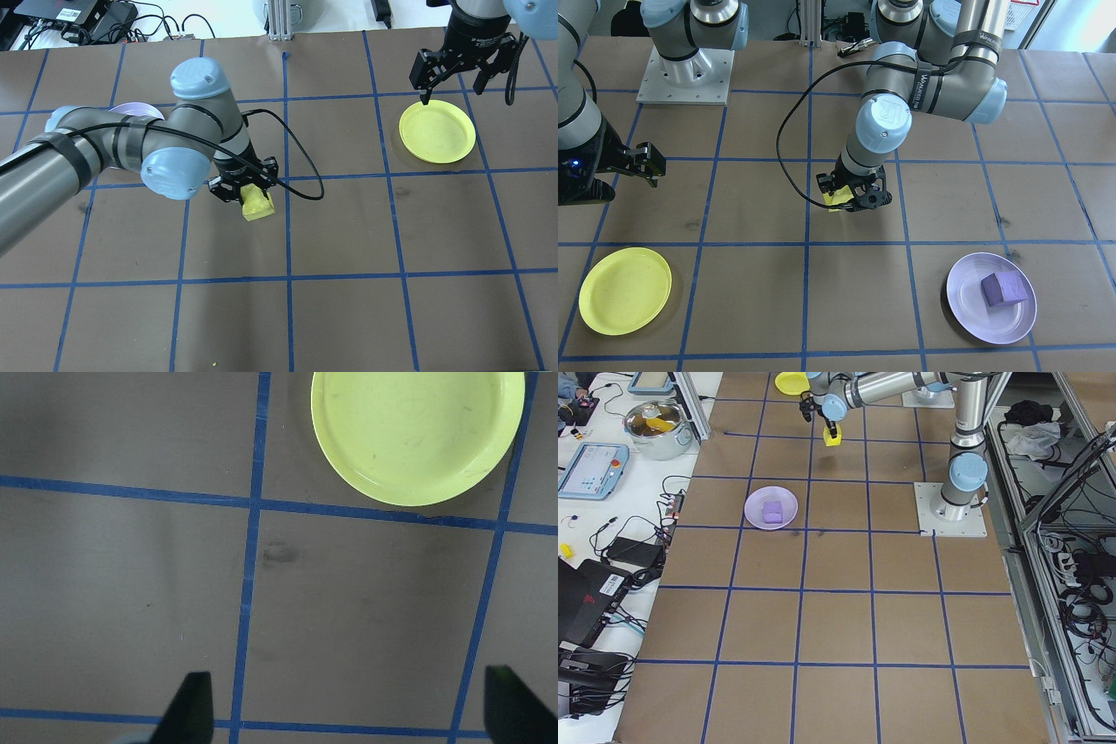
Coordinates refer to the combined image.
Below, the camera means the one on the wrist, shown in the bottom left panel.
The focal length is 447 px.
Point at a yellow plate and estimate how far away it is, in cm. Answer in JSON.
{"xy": [418, 390], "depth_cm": 39.2}
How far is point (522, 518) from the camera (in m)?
0.433
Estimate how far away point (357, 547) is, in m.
0.428
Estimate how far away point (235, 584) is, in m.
0.429
